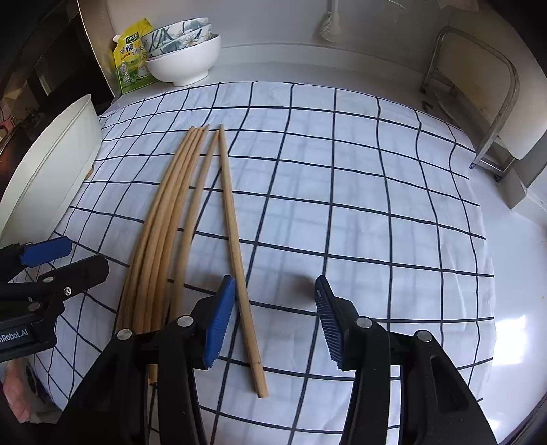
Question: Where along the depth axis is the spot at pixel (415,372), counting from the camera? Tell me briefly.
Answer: It's about 1.9 inches away.

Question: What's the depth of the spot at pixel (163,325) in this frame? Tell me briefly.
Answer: 4.5 inches.

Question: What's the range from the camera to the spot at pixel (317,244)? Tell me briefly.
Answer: Close to 5.4 inches.

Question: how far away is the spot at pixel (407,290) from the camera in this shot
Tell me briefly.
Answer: Around 4.6 inches.

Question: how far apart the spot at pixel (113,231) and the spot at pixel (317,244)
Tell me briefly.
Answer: Best guess: 6.8 inches.

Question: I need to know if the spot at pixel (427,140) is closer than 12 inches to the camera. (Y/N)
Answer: Y

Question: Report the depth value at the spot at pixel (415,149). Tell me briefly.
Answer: Looks like 6.8 inches.

